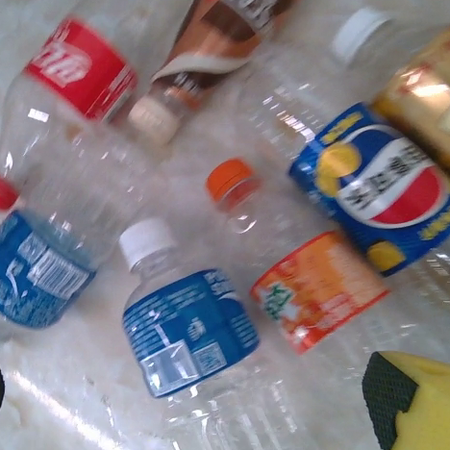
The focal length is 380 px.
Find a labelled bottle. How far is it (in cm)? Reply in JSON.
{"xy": [403, 212], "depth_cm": 17.5}
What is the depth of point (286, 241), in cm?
23.5
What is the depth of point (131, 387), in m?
0.235
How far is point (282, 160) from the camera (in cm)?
21.7
